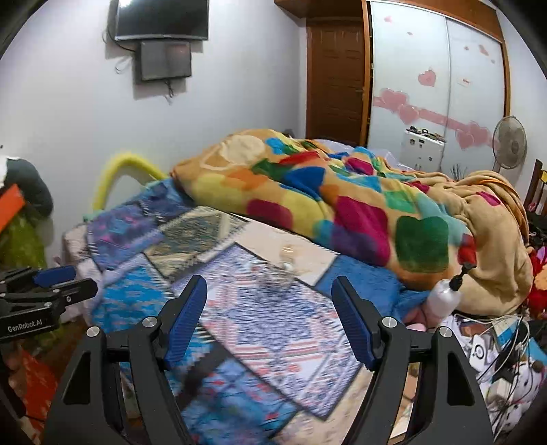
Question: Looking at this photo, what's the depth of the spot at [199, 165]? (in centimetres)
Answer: 74.2

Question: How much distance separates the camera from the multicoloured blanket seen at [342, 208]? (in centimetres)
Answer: 47.4

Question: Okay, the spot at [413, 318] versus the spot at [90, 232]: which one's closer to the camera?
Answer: spot at [413, 318]

